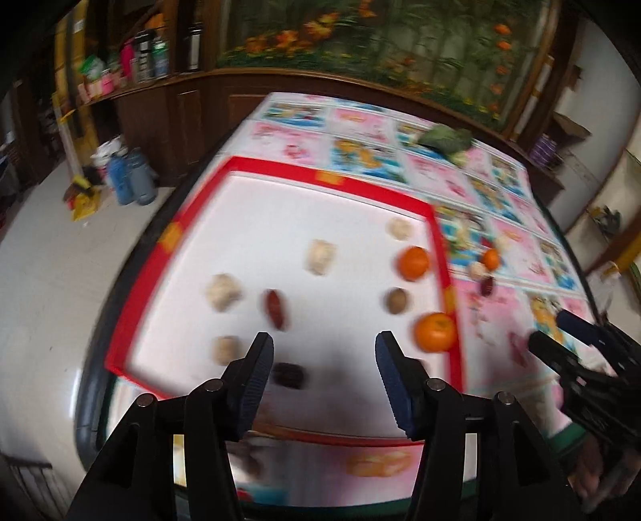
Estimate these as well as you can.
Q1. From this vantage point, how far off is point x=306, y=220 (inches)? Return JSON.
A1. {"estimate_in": 9.9}

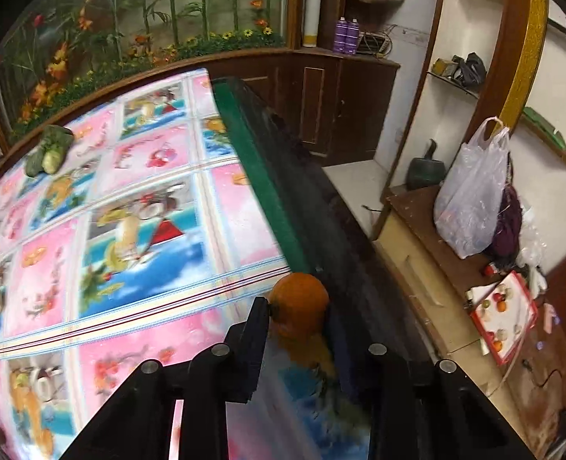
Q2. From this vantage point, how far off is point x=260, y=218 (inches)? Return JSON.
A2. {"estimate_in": 7.6}

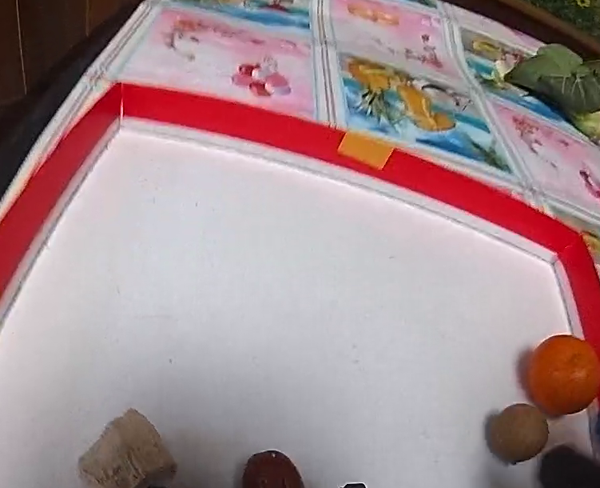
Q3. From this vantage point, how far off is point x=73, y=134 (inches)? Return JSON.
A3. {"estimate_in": 7.5}

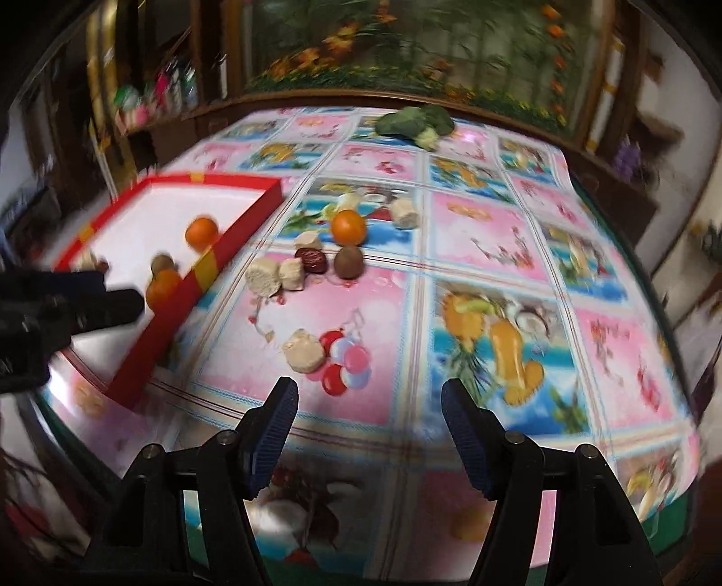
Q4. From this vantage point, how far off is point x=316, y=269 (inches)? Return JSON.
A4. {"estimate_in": 8.2}

